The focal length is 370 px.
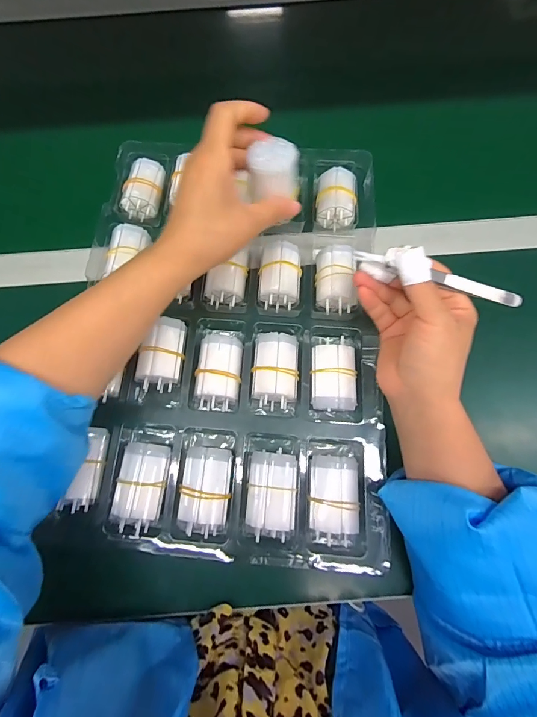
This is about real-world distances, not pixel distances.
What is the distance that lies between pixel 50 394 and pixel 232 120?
0.719 feet

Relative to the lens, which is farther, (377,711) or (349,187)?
(349,187)

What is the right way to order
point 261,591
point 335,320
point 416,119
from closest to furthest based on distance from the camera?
point 261,591, point 335,320, point 416,119

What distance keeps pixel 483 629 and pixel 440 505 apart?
3.17 inches

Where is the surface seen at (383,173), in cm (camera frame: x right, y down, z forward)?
(23.5, -38.7, 73.9)

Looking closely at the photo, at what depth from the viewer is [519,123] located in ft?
1.983

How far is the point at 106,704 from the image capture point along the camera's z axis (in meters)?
0.212

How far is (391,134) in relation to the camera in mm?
720

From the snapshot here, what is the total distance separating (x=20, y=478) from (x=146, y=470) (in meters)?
0.094

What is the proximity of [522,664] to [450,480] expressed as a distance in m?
0.100

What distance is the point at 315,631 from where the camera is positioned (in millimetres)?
311

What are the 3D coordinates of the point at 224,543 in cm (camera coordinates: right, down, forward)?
(-3.6, 14.0, 30.0)

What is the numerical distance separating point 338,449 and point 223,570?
138 mm

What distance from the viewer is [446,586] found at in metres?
0.263

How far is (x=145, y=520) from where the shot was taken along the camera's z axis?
30.0cm

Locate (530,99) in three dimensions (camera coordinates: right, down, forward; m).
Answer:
(0.433, -0.433, 0.594)

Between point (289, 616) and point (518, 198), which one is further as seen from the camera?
point (518, 198)

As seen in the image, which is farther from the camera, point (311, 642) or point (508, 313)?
point (508, 313)

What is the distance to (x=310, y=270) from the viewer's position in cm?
35.9

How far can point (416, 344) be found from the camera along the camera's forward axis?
27.0 centimetres

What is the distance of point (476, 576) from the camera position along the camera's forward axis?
0.253m

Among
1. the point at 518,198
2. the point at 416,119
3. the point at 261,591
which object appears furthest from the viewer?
the point at 416,119

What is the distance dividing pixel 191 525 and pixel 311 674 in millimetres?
124
